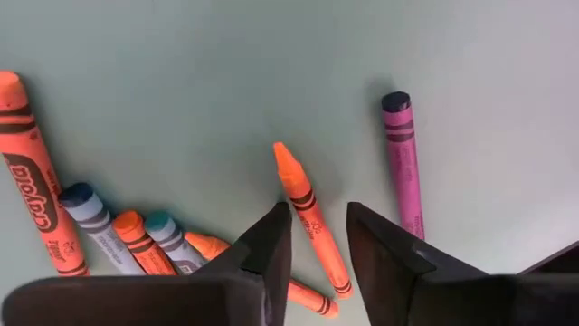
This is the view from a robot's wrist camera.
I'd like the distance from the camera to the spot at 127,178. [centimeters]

Close to 9 cm.

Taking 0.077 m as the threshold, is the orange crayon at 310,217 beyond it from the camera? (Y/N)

Y

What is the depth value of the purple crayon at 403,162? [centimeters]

Approximately 10 cm.

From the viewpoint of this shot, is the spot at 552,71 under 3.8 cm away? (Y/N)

N

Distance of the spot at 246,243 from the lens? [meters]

It's about 0.07 m away.

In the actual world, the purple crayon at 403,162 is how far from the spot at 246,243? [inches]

Best guess: 2 in.

